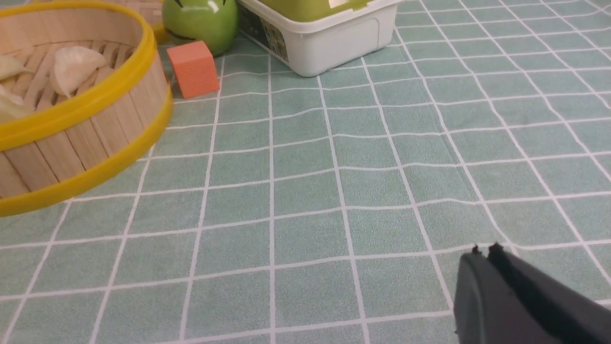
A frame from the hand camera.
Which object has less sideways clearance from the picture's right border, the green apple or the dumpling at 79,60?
the green apple

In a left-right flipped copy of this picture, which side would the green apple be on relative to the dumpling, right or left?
left

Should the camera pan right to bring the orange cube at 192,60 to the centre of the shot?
no

